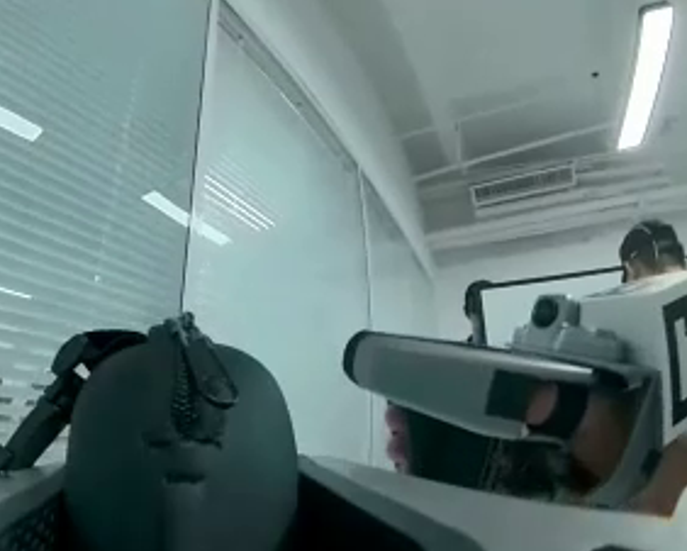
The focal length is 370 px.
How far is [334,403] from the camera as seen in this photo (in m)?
1.20

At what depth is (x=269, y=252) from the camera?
0.94m

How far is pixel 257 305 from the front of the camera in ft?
2.78

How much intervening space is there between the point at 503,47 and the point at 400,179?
119.6 cm

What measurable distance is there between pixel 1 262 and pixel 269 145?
0.85m

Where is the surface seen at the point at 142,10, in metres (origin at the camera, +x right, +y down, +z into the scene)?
(-0.378, -0.588, 0.615)

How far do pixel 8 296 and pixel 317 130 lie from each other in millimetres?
1344

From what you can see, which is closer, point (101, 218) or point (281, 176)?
point (101, 218)

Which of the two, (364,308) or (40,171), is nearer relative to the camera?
(40,171)

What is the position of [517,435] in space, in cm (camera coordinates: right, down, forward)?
(7.2, 6.0, 14.5)

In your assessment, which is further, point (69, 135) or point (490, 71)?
point (490, 71)

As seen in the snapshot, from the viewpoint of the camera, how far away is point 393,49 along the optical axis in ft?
7.88

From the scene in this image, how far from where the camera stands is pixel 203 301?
667 millimetres

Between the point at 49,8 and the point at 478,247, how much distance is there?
408.1 cm

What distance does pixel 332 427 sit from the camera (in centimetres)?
116.1

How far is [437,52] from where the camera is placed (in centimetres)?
245.0

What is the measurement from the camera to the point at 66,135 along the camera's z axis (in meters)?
0.42

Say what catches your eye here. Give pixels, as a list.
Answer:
- case (186, 522)
